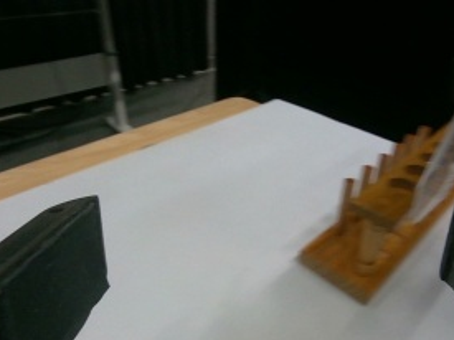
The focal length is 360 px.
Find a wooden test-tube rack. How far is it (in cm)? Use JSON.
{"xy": [368, 236], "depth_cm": 26.6}
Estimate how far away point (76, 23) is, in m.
1.801
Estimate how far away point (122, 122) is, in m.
1.818
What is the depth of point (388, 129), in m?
1.022
